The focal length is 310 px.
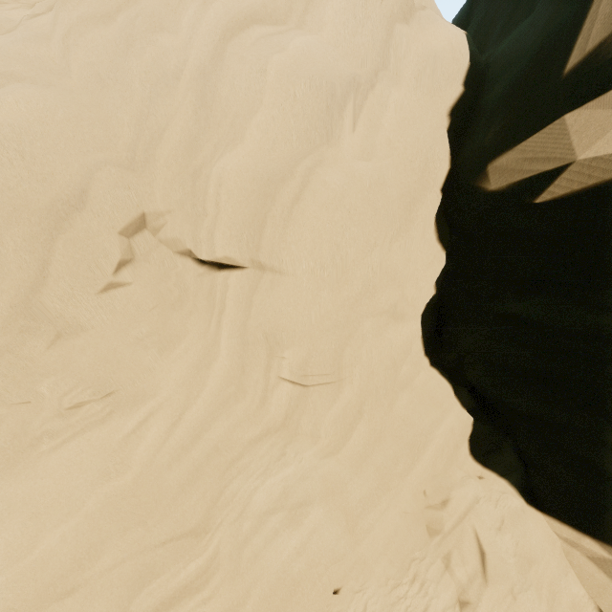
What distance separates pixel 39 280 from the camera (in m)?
5.70

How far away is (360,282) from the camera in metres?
6.39

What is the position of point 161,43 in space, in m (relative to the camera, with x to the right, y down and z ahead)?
(-2.74, -4.96, 5.78)

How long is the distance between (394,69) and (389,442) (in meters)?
8.70

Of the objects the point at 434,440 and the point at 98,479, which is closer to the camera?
the point at 98,479

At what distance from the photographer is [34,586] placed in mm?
5496

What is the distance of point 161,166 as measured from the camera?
19.8 feet

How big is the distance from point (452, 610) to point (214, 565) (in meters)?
6.49

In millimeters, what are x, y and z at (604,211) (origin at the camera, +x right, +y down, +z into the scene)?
(4784, -1508, 4898)

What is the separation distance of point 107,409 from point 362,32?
31.1ft

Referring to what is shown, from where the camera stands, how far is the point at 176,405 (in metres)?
7.34

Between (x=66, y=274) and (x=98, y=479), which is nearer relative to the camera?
(x=66, y=274)

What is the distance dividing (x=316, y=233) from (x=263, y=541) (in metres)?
6.60

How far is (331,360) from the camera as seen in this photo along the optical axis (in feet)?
21.4

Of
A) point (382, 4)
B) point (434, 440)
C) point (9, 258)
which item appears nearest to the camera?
point (9, 258)

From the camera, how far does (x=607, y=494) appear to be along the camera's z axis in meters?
7.66

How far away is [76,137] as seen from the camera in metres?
5.70

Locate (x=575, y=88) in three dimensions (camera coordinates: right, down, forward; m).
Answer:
(3.95, -3.19, 4.49)

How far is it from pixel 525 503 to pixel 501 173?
9.26m

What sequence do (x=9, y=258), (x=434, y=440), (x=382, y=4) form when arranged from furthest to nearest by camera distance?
(x=434, y=440) → (x=382, y=4) → (x=9, y=258)

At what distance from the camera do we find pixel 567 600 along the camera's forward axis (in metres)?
7.91

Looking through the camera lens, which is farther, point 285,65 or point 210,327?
point 210,327

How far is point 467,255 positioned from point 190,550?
974 cm
